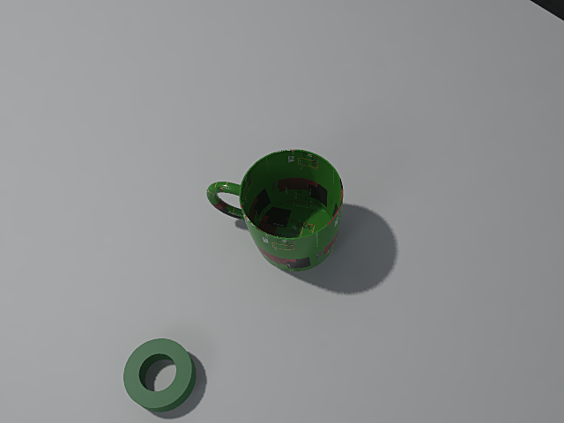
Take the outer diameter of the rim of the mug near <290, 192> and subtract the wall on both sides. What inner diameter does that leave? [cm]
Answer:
8.6
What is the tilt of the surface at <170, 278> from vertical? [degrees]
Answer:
90
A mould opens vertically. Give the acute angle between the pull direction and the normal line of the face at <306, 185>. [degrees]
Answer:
85
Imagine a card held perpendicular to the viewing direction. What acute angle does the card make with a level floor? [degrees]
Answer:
29
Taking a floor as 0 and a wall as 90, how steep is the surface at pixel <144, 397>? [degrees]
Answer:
0
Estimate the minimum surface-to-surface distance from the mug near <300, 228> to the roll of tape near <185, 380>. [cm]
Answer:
10.9
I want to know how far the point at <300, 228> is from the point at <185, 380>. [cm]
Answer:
17.8
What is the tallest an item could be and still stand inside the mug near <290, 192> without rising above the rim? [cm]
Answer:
7.9
